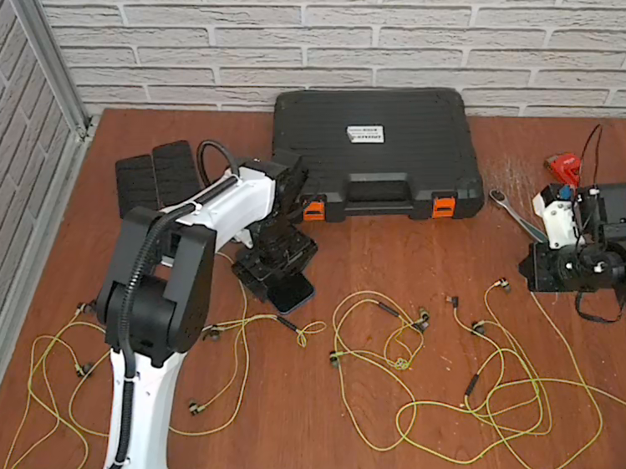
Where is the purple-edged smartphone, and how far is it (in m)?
(136, 189), 1.112 m
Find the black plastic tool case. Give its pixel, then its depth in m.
(403, 145), 1.099 m
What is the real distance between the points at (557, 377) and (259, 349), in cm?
45.2
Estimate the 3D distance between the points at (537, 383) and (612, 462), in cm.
13.6
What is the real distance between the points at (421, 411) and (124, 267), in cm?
49.8
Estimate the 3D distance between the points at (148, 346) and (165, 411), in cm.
9.3
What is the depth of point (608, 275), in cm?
66.1
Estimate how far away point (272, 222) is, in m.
0.841
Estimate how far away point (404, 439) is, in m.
0.845
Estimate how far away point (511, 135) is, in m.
1.227
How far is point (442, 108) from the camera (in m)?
1.168
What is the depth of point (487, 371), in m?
0.910
